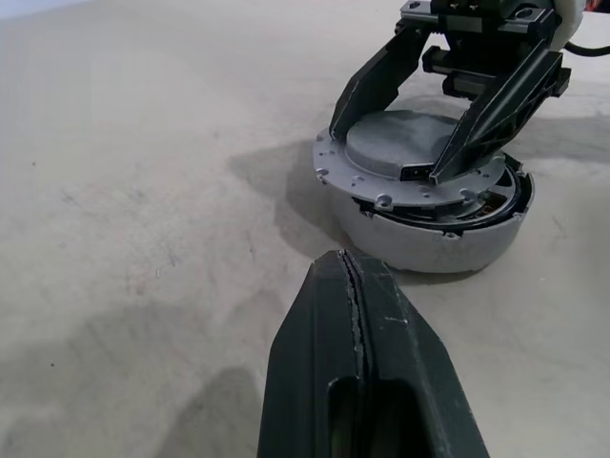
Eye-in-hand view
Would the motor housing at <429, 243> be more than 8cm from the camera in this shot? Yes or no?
Yes.
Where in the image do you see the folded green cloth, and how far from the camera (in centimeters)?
Not visible.
